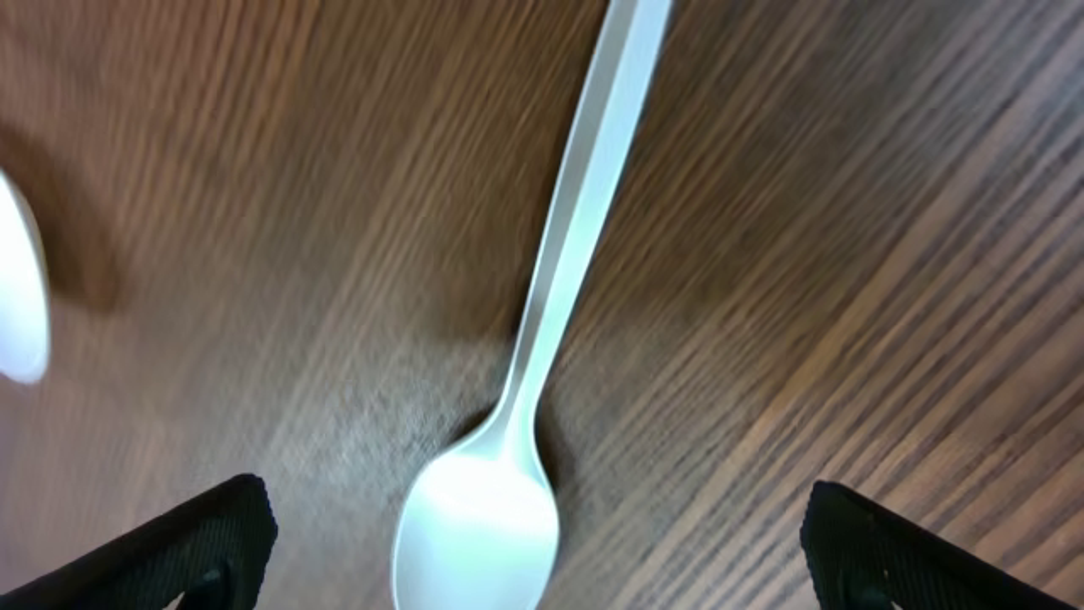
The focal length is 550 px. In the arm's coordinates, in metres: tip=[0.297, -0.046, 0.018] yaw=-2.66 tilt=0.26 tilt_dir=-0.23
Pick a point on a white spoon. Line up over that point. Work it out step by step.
White spoon: at (476, 541)
Where the gripper would land: (563, 423)
Error right in the picture ≈ -0.021 m
Error up in the picture ≈ -0.033 m
Picture right, in the arm's axes = (cos(yaw), sin(yaw)) = (cos(-2.66), sin(-2.66)) = (-0.886, -0.463)
Picture up, in the arm's axes = (-sin(yaw), cos(yaw)) = (0.463, -0.886)
Move = error right * picture right + error up * picture up = -0.021 * (-0.886, -0.463) + (-0.033) * (0.463, -0.886) = (0.003, 0.039) m
Target = tip + move = (0.297, -0.046) + (0.003, 0.039) = (0.300, -0.007) m
Distance to move = sqrt(0.003^2 + 0.039^2) = 0.039 m
Lined up already (within 0.02 m)? 0.039 >= 0.02, so no
